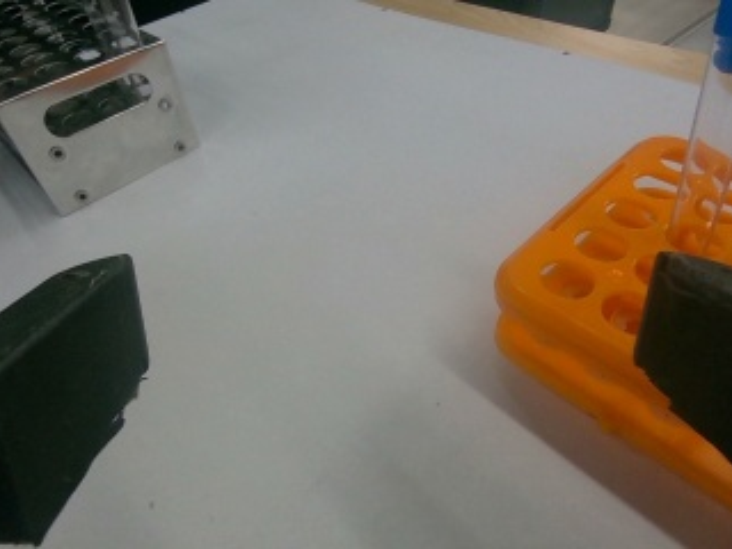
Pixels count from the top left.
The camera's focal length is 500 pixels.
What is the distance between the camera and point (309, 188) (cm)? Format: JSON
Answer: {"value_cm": 29.8}
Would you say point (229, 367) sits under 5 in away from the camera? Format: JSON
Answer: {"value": false}
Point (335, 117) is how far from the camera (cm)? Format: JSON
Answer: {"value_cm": 35.5}
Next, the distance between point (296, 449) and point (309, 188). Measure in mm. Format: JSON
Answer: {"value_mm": 163}
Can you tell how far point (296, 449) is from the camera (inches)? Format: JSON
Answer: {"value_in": 7.3}
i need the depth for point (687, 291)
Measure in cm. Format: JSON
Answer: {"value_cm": 7.4}
